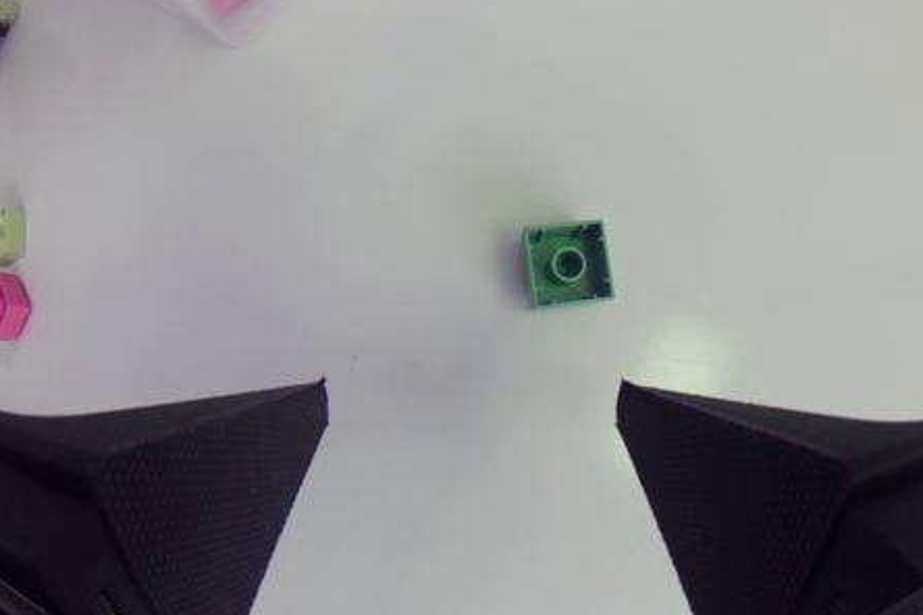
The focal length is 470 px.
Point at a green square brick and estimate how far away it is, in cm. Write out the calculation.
Position in the image: (568, 269)
Endpoints: (526, 268), (608, 257)
Size in the image = √((608 − 526)² + (268 − 257)²) = 83 px
Real size ≈ 3.3 cm
Distance = focal length × real size ÷ size in the image = 470 × 3.3 ÷ 83 = 18.7 cm
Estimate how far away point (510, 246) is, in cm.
20.1
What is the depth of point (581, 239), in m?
0.19
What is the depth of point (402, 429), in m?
0.19
